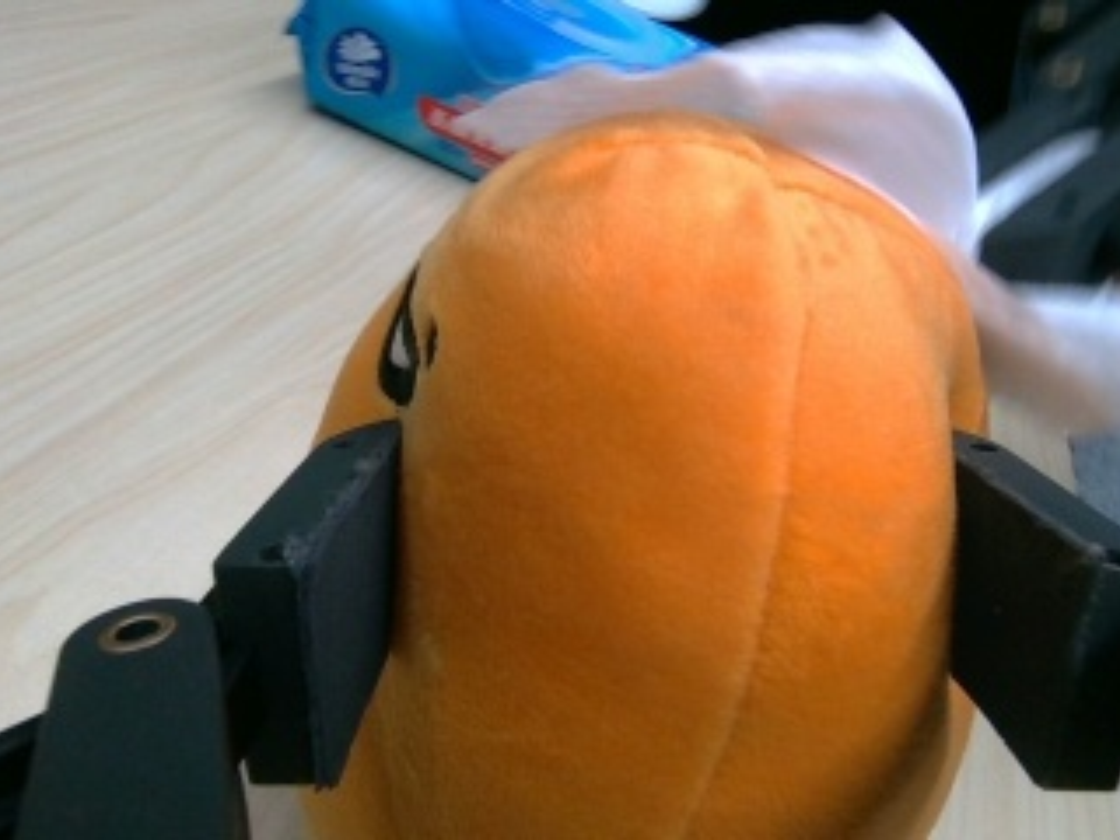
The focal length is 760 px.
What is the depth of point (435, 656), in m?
0.08
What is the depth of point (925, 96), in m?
0.09
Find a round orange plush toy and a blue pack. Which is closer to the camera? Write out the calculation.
Round orange plush toy: pixel (670, 341), depth ≈ 7.1 cm
Blue pack: pixel (407, 61), depth ≈ 31.4 cm
Compare the depths: 7.1 < 31.4
Closer: round orange plush toy
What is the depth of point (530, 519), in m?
0.07
